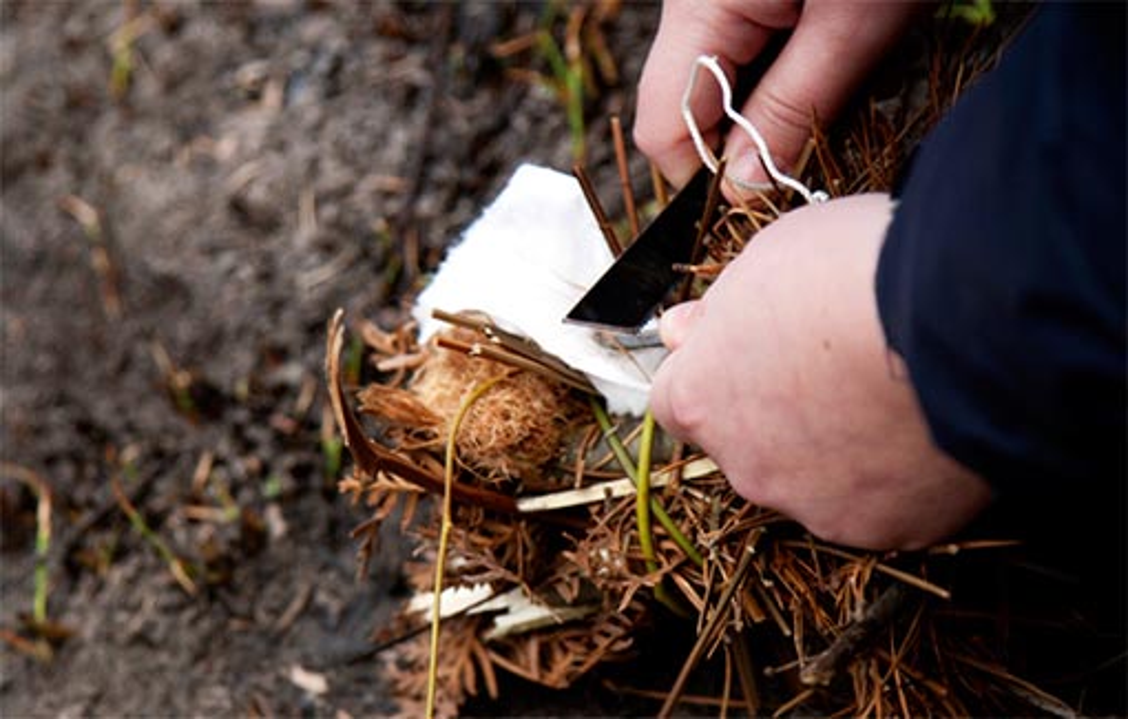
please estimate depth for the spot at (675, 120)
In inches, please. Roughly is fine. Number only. 23
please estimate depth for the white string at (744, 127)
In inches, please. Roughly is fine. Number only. 22
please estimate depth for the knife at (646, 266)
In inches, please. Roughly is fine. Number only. 22
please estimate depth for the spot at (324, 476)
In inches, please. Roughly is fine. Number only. 29
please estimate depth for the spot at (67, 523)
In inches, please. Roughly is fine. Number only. 29
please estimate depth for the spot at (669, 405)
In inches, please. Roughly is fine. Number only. 21
